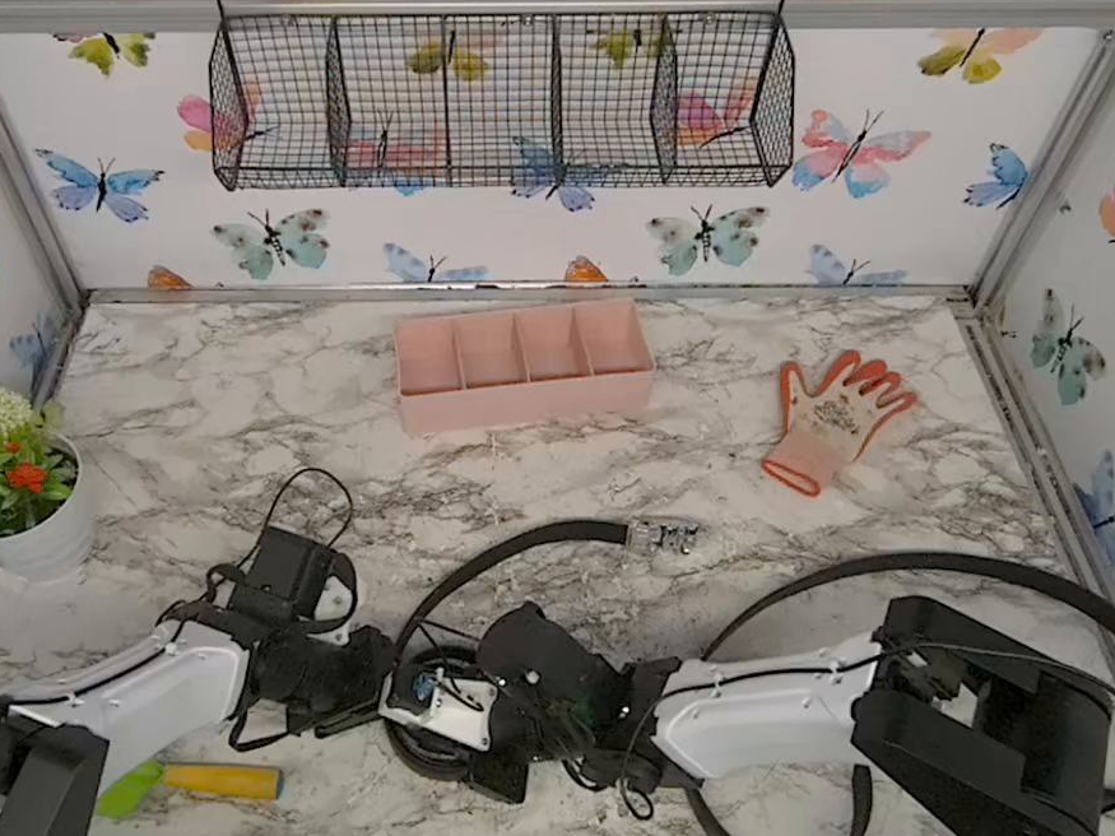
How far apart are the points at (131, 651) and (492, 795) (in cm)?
33.3
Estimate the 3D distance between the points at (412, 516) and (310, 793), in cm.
29.5
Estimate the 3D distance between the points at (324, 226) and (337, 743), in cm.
63.2
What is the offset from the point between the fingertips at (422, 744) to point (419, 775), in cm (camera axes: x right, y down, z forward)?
-0.2, 2.7, 0.0
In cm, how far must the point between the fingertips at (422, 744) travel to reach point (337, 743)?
8.1
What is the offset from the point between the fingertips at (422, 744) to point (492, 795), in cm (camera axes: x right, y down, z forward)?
6.1, 1.2, -7.8
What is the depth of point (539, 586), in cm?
97.5
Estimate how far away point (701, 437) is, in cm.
109.4
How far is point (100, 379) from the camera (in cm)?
115.4
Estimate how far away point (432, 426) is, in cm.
110.5
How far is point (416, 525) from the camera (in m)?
1.02
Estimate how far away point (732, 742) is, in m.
0.59
